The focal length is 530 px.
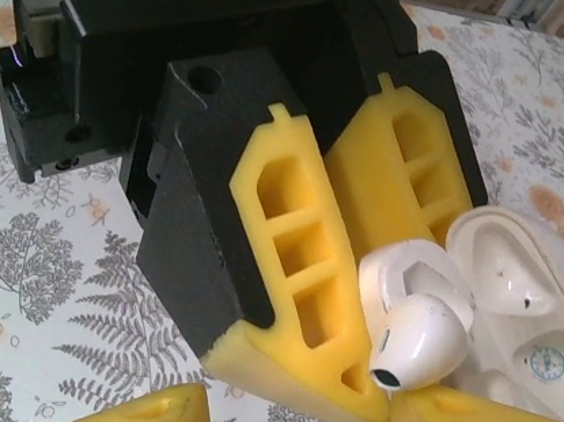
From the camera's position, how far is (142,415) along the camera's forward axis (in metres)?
0.080

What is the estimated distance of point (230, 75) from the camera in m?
0.094

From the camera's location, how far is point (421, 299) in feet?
0.301

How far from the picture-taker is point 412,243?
3.94 inches

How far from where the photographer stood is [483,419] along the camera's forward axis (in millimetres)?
74

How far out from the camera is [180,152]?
8.8 centimetres

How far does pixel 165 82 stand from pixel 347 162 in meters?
0.043

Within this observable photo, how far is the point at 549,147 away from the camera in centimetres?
54.4

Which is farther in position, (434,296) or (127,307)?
(127,307)

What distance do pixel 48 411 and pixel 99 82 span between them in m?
0.253

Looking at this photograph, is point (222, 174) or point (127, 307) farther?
point (127, 307)

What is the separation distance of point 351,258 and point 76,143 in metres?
0.064

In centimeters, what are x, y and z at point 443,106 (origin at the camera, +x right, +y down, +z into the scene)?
(3.5, -2.3, 11.5)

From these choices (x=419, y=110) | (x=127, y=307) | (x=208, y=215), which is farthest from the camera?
(x=127, y=307)

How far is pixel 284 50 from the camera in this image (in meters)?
0.113

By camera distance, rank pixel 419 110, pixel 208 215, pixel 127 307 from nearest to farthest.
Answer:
1. pixel 208 215
2. pixel 419 110
3. pixel 127 307

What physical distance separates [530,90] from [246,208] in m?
0.597

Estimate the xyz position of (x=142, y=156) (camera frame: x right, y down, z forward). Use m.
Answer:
(-0.033, -0.013, 0.125)

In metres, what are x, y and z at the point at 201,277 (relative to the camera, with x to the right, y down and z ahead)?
(-0.015, 0.012, 0.097)

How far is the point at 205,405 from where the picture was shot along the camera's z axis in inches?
3.57

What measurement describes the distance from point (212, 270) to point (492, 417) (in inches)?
1.94

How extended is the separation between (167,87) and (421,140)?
2.14 inches

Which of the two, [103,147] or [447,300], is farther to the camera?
[103,147]
